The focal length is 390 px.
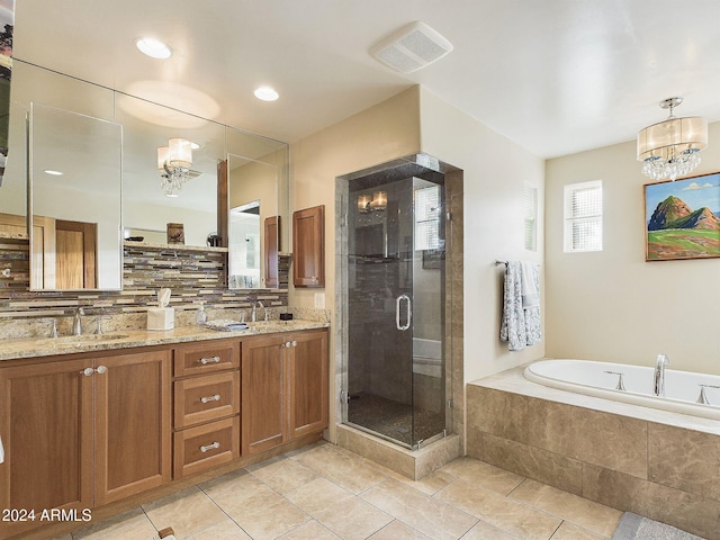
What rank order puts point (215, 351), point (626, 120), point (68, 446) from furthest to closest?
point (626, 120)
point (215, 351)
point (68, 446)

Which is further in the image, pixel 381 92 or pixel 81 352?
pixel 381 92

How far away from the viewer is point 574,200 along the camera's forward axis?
3.93 m

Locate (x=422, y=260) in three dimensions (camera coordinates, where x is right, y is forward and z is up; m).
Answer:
(0.46, 2.90, 0.07)

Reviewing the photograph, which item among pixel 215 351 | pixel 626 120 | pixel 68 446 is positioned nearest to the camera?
pixel 68 446

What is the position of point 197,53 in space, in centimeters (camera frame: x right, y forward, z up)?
(-89, 214, 118)

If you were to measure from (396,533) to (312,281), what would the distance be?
6.11ft

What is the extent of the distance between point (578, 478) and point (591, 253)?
2.18m

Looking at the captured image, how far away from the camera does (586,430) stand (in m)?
2.33

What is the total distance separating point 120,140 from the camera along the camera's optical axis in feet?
8.55

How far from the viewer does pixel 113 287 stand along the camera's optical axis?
2.53 meters

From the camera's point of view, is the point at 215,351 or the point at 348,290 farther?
the point at 348,290

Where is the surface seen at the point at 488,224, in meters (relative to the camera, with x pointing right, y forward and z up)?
(1.05, 3.18, 0.37)

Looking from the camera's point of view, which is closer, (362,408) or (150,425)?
(150,425)

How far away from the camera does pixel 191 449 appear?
2.34 meters

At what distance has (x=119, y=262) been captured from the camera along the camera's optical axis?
257 cm

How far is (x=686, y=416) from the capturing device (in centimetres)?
215

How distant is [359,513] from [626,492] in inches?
58.4

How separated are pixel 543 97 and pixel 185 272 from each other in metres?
2.88

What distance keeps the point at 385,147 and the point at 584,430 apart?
7.18ft

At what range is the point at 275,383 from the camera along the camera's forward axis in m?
2.76

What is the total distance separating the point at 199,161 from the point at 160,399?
1769 millimetres

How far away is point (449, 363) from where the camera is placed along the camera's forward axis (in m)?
2.96
